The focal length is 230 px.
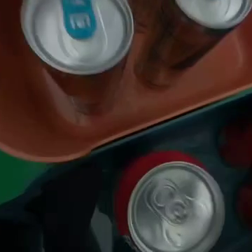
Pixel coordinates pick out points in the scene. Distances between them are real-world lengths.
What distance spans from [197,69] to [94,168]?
0.665ft

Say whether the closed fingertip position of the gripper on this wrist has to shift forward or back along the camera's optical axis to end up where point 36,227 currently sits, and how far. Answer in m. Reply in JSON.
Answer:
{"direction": "back", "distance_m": 0.047}

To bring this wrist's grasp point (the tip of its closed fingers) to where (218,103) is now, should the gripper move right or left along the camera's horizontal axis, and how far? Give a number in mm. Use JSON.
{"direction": "right", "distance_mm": 55}

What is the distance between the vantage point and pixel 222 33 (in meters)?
0.133

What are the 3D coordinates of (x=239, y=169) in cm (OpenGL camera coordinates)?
(13.3, -5.0, -25.1)

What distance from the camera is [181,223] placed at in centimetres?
12.7

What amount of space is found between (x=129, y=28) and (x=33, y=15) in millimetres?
47

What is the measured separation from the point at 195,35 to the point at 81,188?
0.112 metres

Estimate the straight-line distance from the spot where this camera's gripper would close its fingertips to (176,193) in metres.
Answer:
0.029

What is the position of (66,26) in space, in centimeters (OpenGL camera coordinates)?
(-2.9, 5.0, -11.7)

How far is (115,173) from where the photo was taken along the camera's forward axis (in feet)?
0.790

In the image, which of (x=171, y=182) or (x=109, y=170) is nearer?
(x=171, y=182)

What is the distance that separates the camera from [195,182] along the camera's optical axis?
0.129 meters

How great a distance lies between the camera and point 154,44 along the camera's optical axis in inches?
6.96

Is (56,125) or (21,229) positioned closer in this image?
(21,229)

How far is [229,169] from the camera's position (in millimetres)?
252

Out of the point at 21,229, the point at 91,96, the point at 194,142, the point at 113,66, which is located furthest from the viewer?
the point at 194,142

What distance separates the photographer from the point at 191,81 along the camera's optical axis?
254mm

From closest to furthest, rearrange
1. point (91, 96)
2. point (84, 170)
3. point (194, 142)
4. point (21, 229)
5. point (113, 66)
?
point (21, 229) → point (84, 170) → point (113, 66) → point (91, 96) → point (194, 142)

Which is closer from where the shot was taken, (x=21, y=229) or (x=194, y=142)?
(x=21, y=229)

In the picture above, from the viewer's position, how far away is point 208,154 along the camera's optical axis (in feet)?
0.824

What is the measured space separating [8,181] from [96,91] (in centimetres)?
14.7

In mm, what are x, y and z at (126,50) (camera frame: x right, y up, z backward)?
(1, 40, -120)

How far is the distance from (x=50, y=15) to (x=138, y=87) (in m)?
0.142

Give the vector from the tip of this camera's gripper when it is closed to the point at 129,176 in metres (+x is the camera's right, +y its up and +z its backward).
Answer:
(-0.020, -0.011, -0.030)

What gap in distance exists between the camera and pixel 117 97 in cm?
24.6
